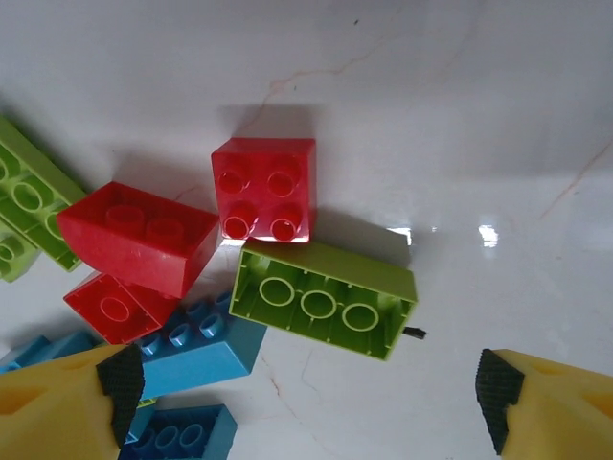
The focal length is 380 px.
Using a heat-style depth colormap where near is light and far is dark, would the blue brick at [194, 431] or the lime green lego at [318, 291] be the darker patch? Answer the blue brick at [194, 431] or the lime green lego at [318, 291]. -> The blue brick
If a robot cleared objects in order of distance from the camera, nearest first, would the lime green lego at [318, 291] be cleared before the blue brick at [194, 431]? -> Yes
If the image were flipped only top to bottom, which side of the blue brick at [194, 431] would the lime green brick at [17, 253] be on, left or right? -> Left
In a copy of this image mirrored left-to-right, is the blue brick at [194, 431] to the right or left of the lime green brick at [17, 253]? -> Left
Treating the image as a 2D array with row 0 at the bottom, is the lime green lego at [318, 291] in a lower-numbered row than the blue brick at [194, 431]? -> No
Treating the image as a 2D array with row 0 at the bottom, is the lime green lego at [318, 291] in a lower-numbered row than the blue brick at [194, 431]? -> No
